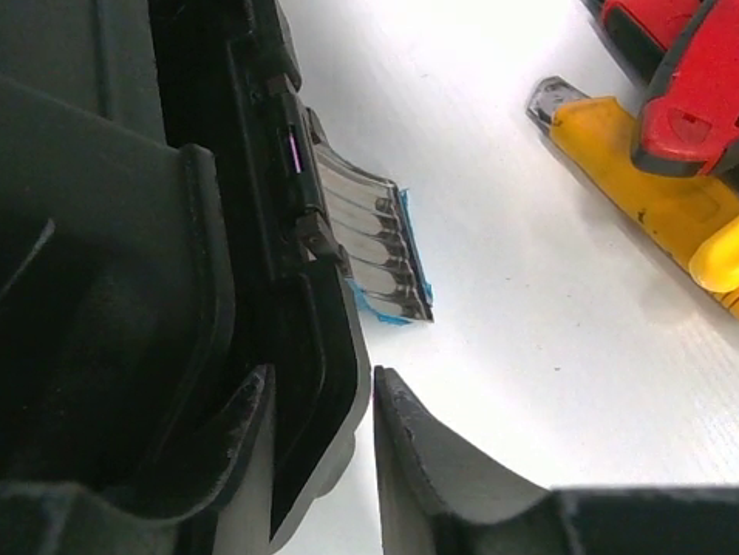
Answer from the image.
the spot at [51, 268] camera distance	11cm
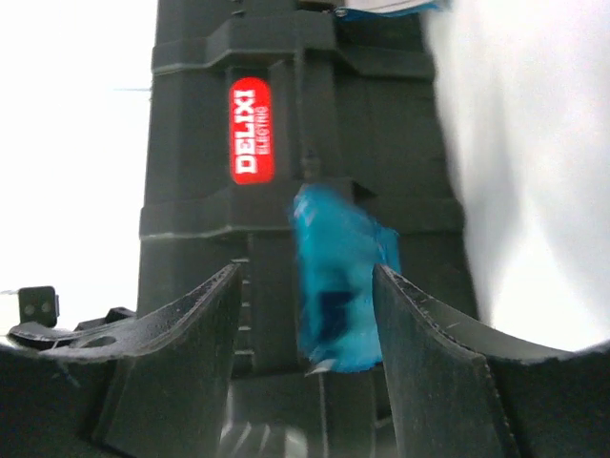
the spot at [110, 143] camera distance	71cm
